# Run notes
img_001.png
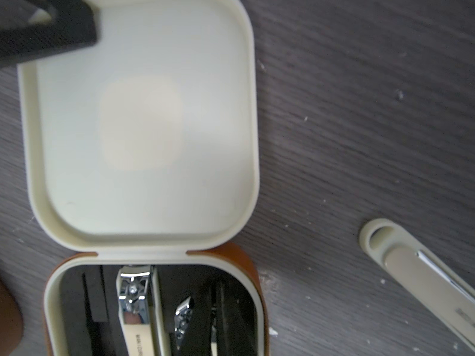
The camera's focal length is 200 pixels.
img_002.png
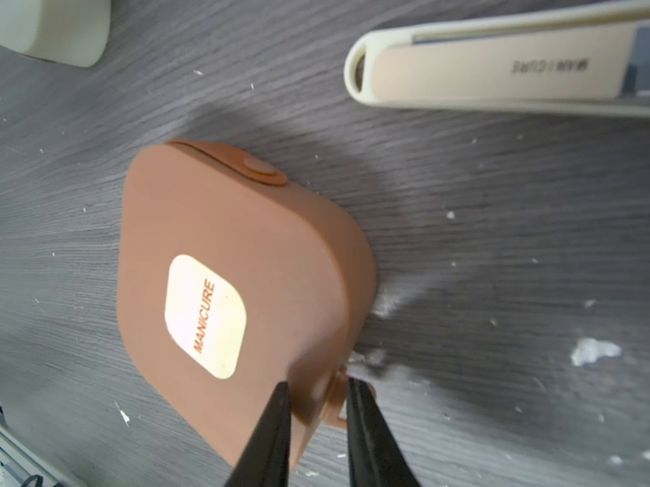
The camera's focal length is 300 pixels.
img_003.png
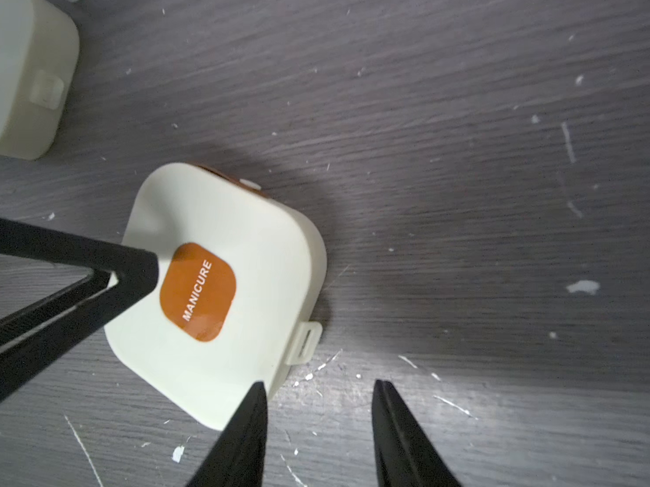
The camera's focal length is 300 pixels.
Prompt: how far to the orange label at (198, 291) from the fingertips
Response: 3.1 in

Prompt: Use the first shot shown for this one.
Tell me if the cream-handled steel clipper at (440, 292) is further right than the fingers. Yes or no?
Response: Yes

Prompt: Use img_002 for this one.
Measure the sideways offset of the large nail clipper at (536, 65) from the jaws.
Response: Right 1.8 in

